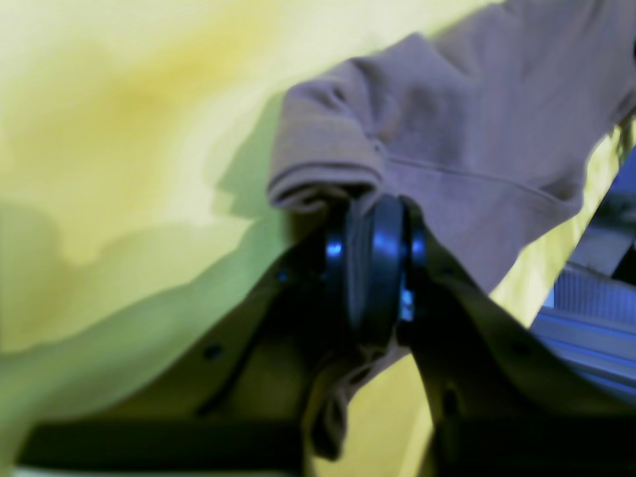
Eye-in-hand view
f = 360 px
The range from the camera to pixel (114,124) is 3.7 in.
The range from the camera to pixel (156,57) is 3.8 in.
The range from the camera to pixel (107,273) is 3.8 in.
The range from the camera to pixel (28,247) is 3.5 in.
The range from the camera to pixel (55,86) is 3.4 in.
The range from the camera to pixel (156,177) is 4.0 in.
